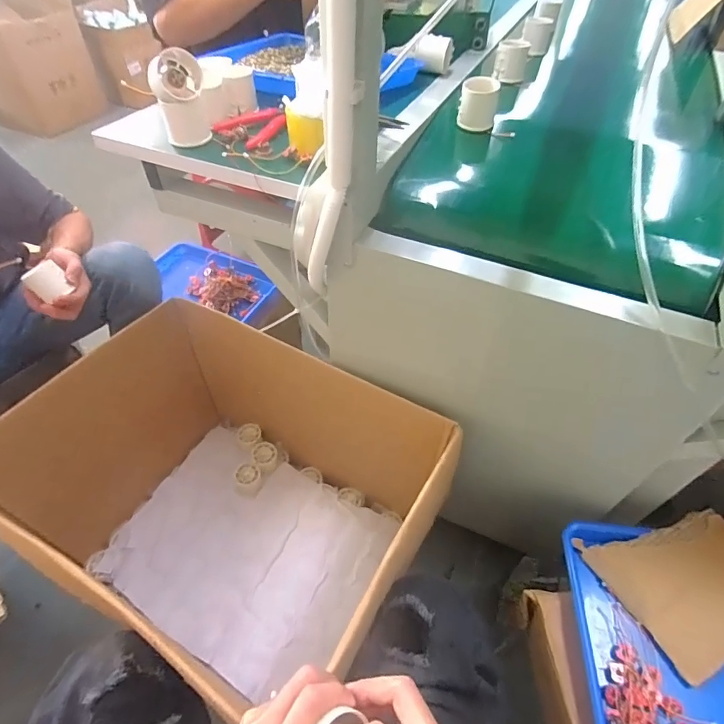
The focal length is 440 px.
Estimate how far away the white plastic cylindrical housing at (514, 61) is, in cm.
74.9
